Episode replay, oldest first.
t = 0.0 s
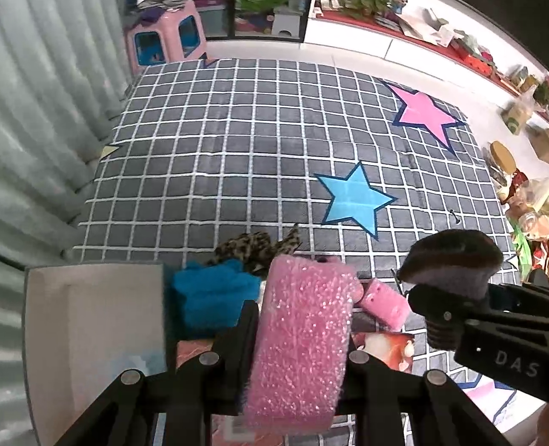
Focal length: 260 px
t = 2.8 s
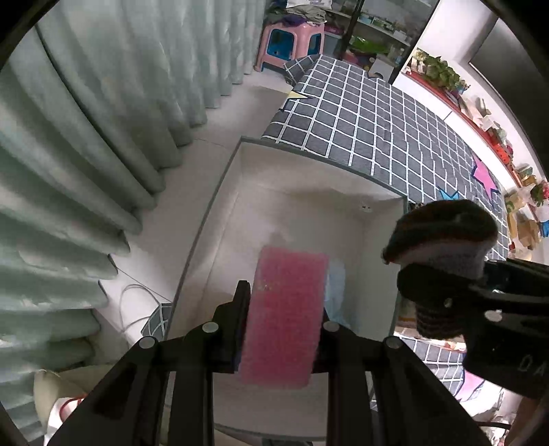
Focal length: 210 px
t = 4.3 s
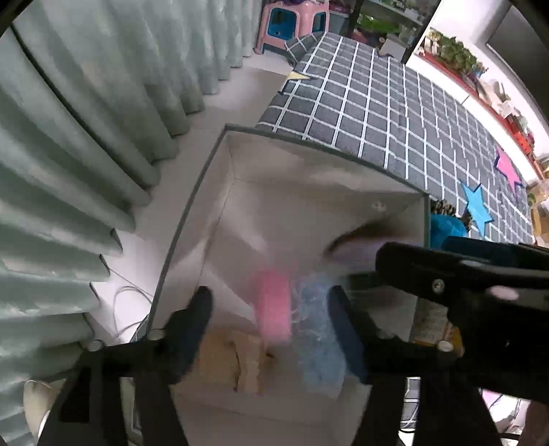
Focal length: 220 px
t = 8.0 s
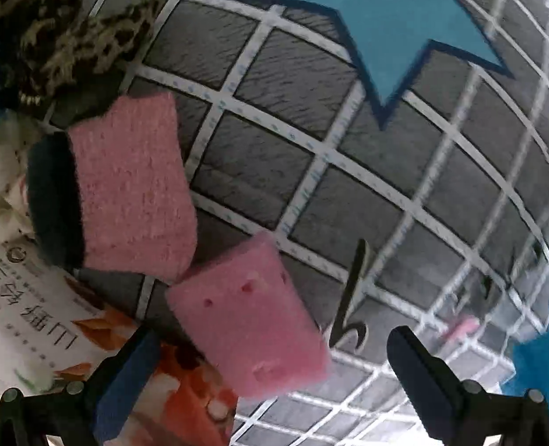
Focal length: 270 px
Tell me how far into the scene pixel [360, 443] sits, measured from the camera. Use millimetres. 129
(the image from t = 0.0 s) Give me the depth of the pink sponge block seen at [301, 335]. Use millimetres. 76
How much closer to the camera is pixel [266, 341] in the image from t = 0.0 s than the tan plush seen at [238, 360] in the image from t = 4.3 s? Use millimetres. 98
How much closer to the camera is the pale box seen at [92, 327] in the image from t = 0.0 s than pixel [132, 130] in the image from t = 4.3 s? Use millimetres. 335
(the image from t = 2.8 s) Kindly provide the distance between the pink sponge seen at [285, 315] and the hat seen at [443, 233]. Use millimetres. 80
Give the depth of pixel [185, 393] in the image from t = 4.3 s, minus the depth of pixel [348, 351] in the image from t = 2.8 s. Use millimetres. 123
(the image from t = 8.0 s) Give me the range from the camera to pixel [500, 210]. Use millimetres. 84
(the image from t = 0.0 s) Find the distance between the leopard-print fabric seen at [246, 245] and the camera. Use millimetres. 286
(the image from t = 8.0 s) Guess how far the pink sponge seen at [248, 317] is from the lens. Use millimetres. 95
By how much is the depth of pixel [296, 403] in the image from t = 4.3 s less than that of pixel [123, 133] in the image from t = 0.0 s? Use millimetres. 214
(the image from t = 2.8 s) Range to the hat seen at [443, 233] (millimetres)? 72
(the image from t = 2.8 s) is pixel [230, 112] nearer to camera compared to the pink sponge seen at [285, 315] No.
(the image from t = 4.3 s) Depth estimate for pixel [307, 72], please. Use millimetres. 348
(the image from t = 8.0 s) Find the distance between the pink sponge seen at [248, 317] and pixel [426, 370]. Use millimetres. 67
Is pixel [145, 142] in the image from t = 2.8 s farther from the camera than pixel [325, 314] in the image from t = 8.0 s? Yes.
